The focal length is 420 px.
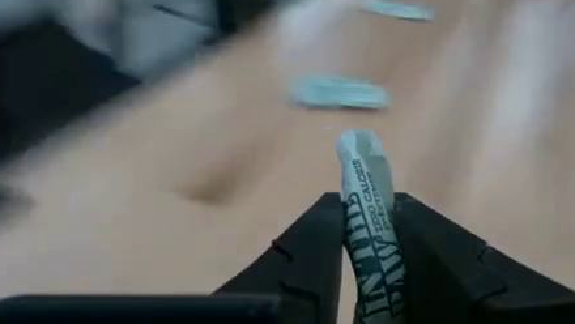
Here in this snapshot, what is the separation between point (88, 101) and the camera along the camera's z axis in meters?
0.246

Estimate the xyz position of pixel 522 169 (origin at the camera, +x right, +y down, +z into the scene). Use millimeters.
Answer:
(126, 4, 218)

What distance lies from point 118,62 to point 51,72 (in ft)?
0.126

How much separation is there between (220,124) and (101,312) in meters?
0.203

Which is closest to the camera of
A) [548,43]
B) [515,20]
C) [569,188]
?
[569,188]

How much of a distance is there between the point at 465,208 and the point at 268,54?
0.177 metres

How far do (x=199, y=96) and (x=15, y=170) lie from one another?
10.0cm

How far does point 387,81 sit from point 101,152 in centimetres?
18.1

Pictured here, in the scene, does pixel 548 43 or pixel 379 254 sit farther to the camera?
pixel 548 43

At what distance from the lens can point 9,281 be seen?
0.158 metres

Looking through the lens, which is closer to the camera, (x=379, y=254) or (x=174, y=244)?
(x=379, y=254)

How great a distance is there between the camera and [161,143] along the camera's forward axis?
221 mm

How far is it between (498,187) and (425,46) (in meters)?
0.166

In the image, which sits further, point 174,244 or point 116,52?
point 116,52

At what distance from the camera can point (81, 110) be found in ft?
0.785

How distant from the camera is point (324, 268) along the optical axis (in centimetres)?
6.7

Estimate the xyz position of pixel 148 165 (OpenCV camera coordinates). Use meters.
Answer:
(-0.066, 0.001, 0.208)

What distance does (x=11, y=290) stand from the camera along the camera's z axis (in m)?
0.156

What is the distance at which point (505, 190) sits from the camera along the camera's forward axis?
204 millimetres

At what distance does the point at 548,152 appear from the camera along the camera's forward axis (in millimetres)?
230

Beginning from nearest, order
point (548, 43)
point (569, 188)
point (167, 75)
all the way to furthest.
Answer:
point (569, 188) < point (167, 75) < point (548, 43)

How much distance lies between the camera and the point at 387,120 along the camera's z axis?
24.6 cm

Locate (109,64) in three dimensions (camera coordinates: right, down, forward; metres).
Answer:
(-0.115, -0.063, 0.279)
